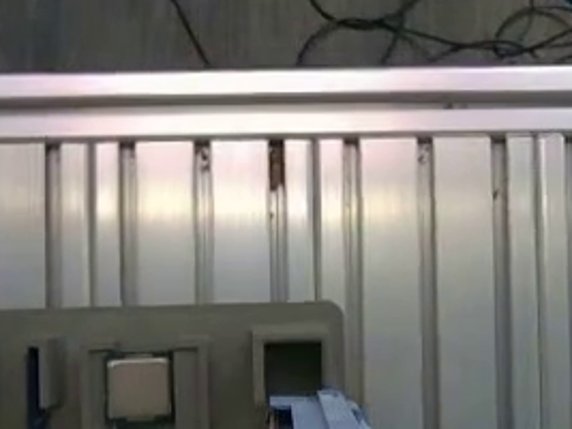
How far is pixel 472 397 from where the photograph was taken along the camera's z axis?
0.448m

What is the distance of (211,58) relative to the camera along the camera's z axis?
1.324m

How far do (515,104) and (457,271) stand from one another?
9.8 centimetres

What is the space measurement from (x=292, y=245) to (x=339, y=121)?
7.1cm

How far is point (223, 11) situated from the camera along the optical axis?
1331 millimetres

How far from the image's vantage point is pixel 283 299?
1.482ft

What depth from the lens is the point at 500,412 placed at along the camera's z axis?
451 millimetres

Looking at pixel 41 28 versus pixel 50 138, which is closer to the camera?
pixel 50 138

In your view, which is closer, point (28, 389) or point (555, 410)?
point (28, 389)

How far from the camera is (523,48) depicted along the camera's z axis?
1334mm

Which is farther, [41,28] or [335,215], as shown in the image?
[41,28]

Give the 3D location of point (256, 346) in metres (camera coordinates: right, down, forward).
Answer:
(-0.014, 0.064, 0.406)

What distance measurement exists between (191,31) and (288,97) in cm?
90.1

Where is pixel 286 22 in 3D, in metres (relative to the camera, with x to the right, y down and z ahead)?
(0.000, -0.293, 1.331)

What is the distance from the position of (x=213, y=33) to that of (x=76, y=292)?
933mm

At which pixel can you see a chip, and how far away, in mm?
[140,387], 428 mm

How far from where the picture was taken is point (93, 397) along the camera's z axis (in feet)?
1.400

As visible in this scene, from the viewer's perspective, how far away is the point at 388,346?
17.74 inches
